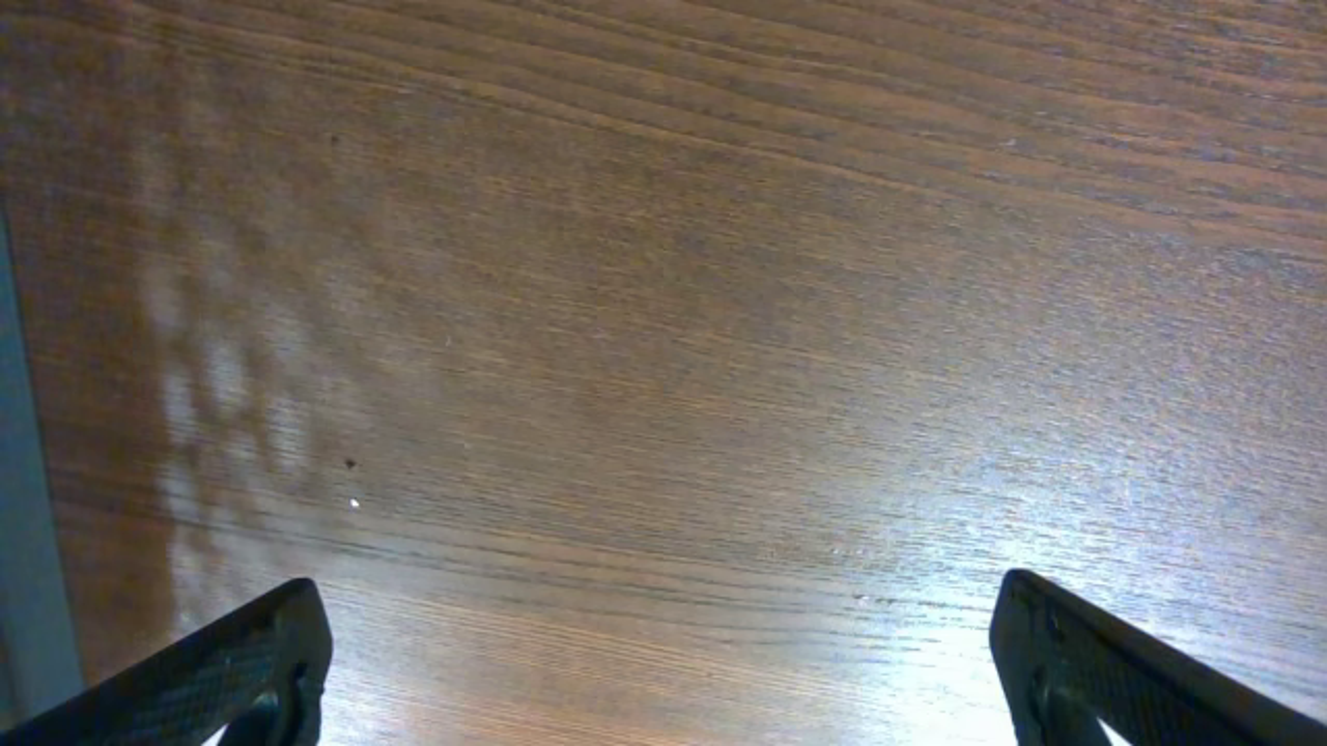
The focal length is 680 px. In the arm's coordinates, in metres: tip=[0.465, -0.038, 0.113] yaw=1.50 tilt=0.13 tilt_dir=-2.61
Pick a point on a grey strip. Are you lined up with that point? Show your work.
Grey strip: pixel (38, 653)
Where the gripper would land: (690, 350)
Error right in the picture ≈ -0.248 m
Error up in the picture ≈ -0.130 m
Picture right, in the arm's axes = (cos(yaw), sin(yaw)) = (cos(1.50), sin(1.50)) = (0.071, 0.997)
Picture up, in the arm's axes = (-sin(yaw), cos(yaw)) = (-0.997, 0.071)
Move = error right × picture right + error up × picture up = -0.248 × (0.071, 0.997) + (-0.130) × (-0.997, 0.071) = (0.112, -0.256) m
Goal = tip + move = (0.465, -0.038) + (0.112, -0.256) = (0.577, -0.294) m
Length of the move = √(0.112² + (-0.256)²) = 0.279 m
Lined up (within 0.02 m)? 0.279 ≥ 0.02, so no
